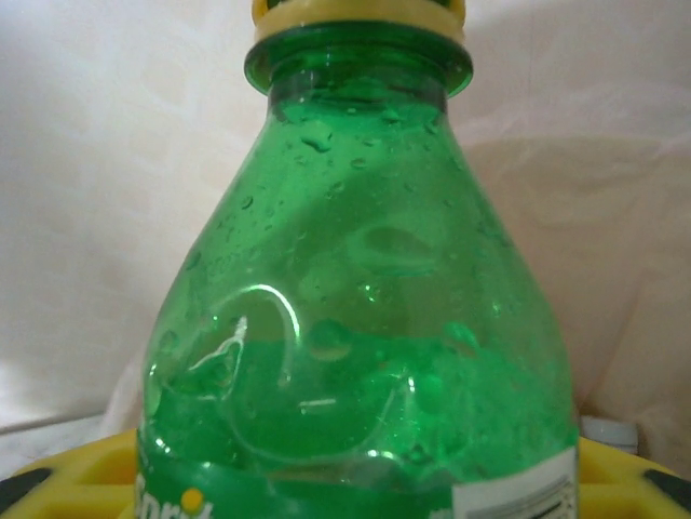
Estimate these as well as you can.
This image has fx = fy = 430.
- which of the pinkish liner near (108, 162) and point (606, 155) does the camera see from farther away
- The pinkish liner near (108, 162)
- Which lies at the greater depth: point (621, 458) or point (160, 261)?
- Point (160, 261)
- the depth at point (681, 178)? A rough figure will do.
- Approx. 17cm
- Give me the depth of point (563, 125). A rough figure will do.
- Approx. 18cm
